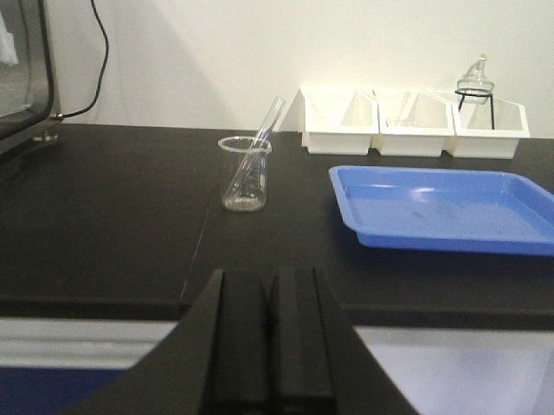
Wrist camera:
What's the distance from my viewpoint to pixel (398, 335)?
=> 44.4 cm.
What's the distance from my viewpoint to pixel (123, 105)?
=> 111.3 cm.
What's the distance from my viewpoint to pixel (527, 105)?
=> 109.1 cm.
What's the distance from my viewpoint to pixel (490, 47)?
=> 104.4 cm.
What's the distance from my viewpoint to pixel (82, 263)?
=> 49.7 cm.
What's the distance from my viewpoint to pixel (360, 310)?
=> 43.0 cm.
